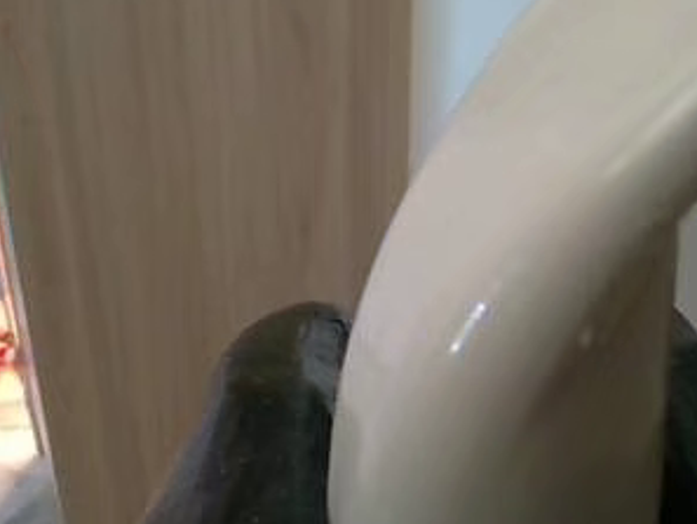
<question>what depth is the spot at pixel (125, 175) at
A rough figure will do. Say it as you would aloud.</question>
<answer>nine hundred twenty-five millimetres</answer>
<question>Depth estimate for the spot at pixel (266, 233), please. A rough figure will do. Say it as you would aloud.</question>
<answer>nine hundred ninety-eight millimetres</answer>
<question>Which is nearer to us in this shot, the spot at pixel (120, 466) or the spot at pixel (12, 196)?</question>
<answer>the spot at pixel (12, 196)</answer>
